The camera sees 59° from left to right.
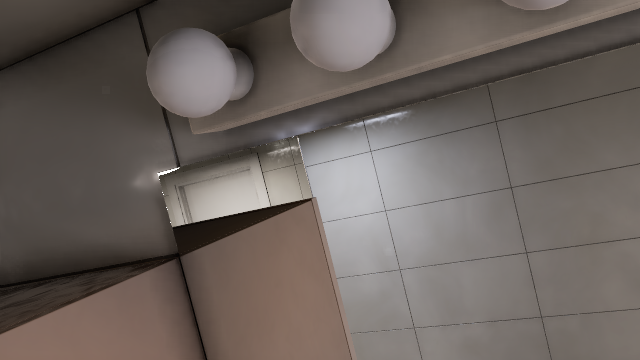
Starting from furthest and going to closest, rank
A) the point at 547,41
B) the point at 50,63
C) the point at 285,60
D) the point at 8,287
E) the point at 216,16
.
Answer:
the point at 8,287 → the point at 50,63 → the point at 216,16 → the point at 285,60 → the point at 547,41

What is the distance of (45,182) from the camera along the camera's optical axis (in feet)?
2.094

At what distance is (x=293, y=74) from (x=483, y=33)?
0.144m

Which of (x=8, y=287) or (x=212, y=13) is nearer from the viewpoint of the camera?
(x=212, y=13)

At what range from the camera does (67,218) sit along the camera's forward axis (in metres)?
0.632

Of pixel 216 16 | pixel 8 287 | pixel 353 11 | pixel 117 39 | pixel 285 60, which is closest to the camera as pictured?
pixel 353 11

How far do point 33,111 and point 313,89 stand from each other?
0.370 meters

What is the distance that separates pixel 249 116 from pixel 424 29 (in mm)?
156

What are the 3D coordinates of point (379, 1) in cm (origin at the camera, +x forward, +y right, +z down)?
(33.8, 3.6, -10.7)

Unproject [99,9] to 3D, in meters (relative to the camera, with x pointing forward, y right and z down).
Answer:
(0.528, -0.206, -0.159)

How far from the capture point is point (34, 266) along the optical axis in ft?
2.192

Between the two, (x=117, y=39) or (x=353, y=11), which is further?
(x=117, y=39)

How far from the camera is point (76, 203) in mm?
623

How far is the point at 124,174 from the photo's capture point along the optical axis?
1.927 ft

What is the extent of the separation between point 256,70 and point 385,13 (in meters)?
0.141

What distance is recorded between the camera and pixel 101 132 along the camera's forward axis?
592 millimetres

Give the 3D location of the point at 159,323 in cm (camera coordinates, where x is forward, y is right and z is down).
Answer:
(53.2, -15.1, 13.5)

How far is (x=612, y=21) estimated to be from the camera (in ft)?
1.258

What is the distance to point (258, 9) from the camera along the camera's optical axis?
0.493 meters

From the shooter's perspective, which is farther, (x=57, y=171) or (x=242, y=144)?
(x=57, y=171)

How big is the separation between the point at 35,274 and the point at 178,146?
0.272 metres

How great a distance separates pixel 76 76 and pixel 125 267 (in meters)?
0.208

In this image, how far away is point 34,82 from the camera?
2.038 ft
